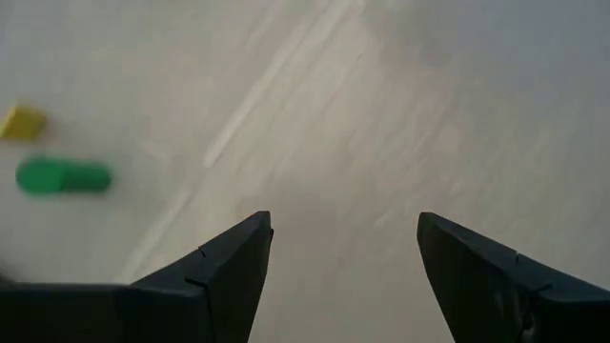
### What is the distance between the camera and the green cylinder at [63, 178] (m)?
~0.220 m

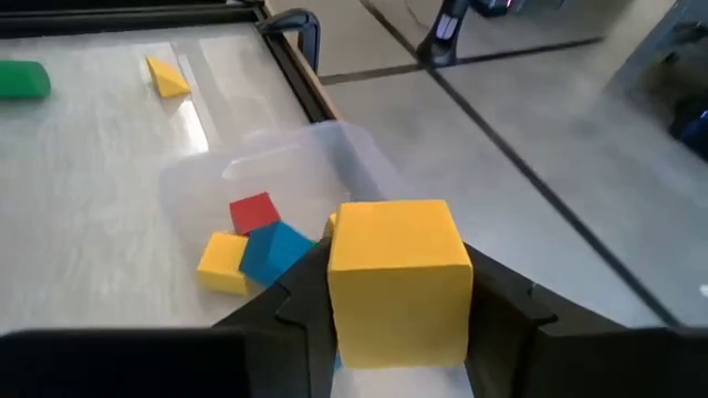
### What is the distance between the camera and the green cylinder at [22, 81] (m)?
~0.321 m

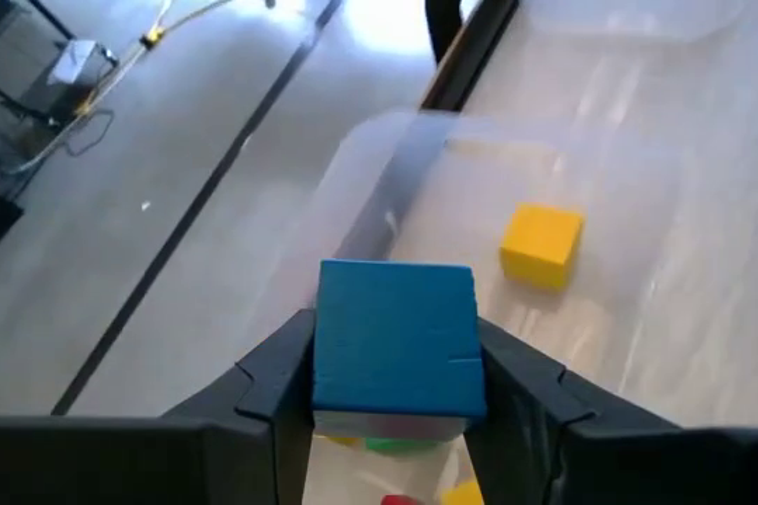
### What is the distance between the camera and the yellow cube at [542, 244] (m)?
~0.202 m

